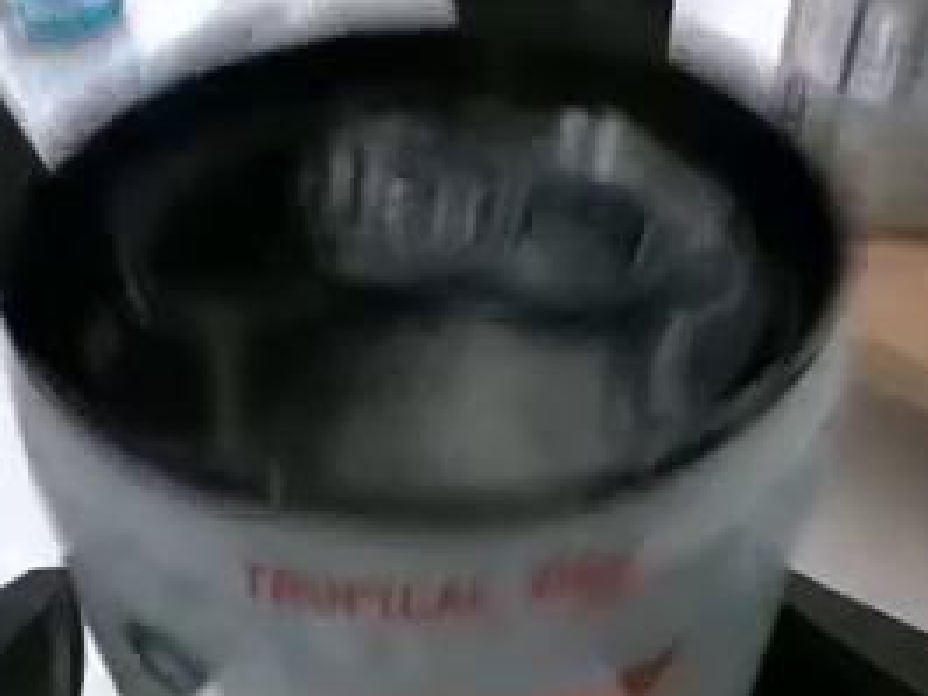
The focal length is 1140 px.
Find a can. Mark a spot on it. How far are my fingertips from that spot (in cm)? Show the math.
Where the fingertips would meet: pixel (415, 630), depth ≈ 10.9 cm
Can: pixel (435, 515), depth ≈ 6.2 cm
Forward = object depth − fingertip depth = 6.2 − 10.9 = -4.7 cm
Right of the fingertips ≈ -0.3 cm
Down from the fingertips ≈ -1.4 cm
Straight-line distance = √(forward² + right² + down²) = √((-4.7)² + (-0.3)² + (-1.4)²) = 4.9 cm
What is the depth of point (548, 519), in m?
0.062
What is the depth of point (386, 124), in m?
0.090
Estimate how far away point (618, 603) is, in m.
0.067
